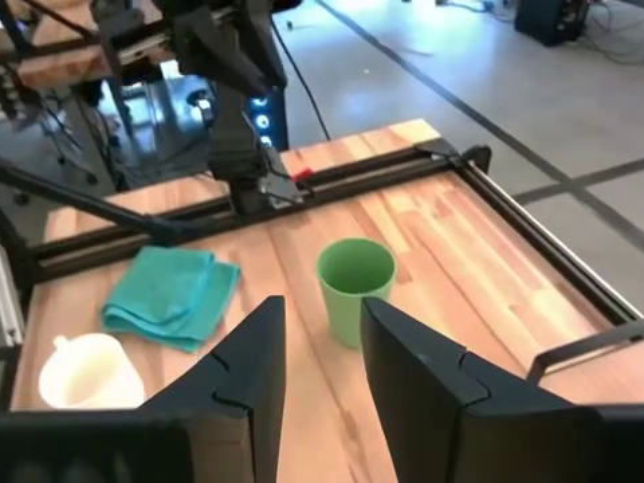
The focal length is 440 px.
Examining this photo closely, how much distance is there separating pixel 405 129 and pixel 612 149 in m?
1.833

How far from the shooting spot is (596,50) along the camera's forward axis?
3.007m

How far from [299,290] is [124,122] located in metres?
1.926

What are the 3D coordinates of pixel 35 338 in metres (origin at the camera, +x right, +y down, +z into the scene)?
(-0.401, 0.136, 0.580)

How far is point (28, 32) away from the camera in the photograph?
153.9 cm

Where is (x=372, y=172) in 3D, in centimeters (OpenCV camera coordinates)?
(9.0, -12.5, 80.0)

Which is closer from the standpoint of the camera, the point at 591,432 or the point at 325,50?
the point at 591,432

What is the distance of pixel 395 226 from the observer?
27.72 inches

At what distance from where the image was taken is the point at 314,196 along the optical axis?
747 mm

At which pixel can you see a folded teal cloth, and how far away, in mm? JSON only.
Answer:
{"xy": [172, 298], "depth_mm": 599}

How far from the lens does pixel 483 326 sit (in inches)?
22.07

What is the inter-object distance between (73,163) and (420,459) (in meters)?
2.547

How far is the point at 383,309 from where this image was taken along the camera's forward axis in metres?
0.099

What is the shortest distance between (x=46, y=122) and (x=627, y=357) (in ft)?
8.163

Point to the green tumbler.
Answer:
[354, 287]

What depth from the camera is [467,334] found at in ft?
1.816

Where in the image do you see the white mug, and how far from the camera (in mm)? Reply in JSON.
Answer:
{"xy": [90, 373], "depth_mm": 457}

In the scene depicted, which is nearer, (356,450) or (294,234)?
(356,450)

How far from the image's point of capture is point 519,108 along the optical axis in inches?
101.50
